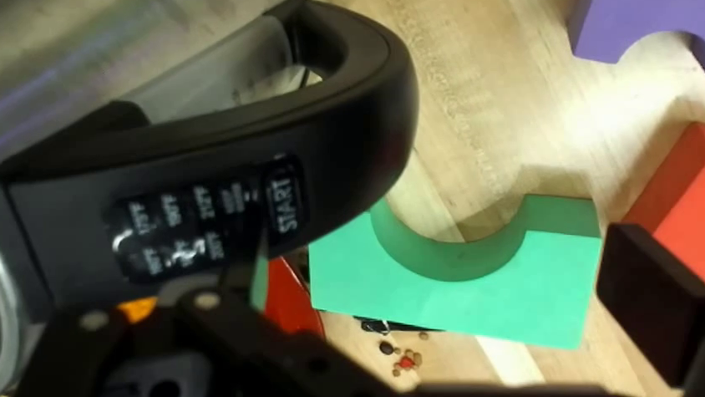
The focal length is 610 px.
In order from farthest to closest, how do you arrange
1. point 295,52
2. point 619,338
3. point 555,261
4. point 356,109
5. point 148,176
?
point 619,338 > point 555,261 > point 295,52 > point 356,109 > point 148,176

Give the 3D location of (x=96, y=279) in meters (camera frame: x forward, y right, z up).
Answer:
(0.147, -0.062, -0.020)

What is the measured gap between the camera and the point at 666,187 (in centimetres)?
30.4

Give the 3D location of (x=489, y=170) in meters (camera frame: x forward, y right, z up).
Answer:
(0.341, 0.075, 0.016)

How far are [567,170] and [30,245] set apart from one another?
0.886 ft

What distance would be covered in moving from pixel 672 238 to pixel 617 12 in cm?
11.4

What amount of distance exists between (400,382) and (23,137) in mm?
345

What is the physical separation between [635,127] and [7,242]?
28.4 cm

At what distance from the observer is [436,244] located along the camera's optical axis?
0.371 meters

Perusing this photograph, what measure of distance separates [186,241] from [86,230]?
0.91 inches

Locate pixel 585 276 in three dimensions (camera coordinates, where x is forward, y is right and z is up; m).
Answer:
(0.319, 0.118, -0.039)

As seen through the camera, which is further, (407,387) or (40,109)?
(407,387)

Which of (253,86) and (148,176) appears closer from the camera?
(148,176)

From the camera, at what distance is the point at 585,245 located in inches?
12.23

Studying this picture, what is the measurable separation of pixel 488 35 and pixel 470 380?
23.9cm

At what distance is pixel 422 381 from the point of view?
17.22 inches

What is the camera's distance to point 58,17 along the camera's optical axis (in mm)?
180

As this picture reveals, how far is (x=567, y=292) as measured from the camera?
0.327 meters

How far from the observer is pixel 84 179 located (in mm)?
137

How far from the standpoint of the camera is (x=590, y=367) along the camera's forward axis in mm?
398

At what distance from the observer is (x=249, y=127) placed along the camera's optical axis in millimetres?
152

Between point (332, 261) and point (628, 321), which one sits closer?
point (628, 321)

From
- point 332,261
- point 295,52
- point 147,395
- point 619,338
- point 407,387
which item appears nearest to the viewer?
point 147,395
